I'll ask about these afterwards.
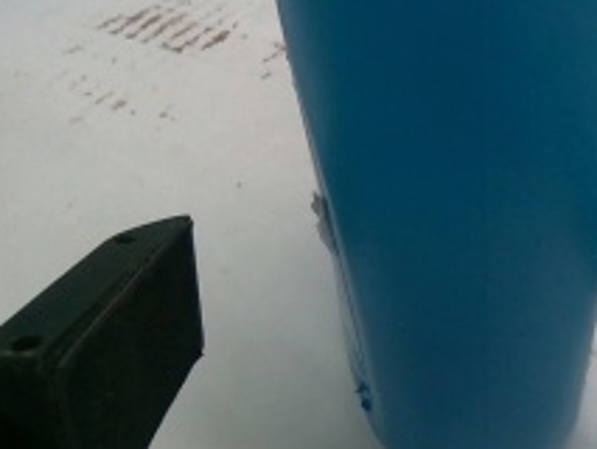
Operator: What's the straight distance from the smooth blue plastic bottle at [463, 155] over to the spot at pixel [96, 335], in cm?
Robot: 4.4cm
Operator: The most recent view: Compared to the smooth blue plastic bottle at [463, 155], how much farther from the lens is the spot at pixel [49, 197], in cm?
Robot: 14.8cm
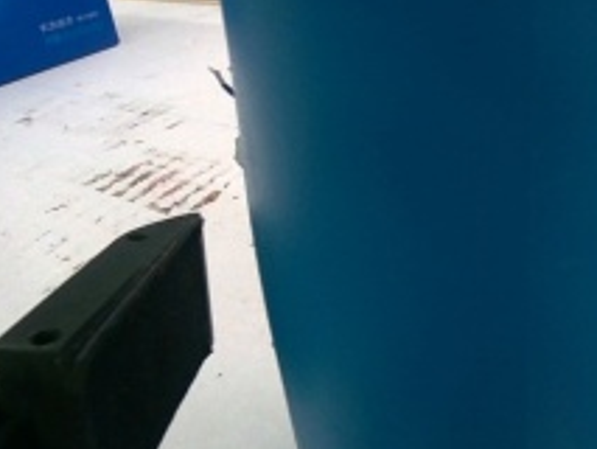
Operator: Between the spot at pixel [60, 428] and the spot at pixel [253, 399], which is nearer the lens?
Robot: The spot at pixel [60, 428]
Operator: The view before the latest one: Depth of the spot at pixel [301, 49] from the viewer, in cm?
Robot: 6.7cm
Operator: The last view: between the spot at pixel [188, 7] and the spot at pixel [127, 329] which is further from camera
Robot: The spot at pixel [188, 7]
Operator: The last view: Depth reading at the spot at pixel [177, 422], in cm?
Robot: 16.8cm
